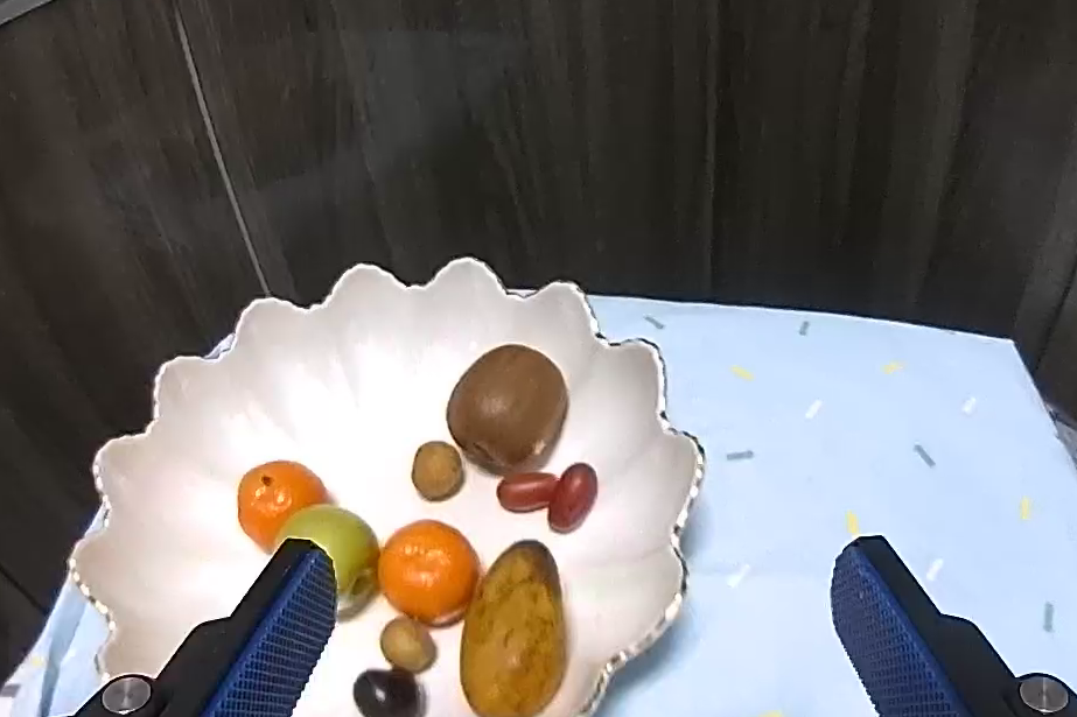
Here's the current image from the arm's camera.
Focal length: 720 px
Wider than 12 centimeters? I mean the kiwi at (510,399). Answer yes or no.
No.

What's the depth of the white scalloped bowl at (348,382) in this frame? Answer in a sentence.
I'd estimate 39.0 centimeters.

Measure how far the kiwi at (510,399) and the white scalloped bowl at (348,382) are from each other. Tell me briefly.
Around 11.1 centimeters, point to point.

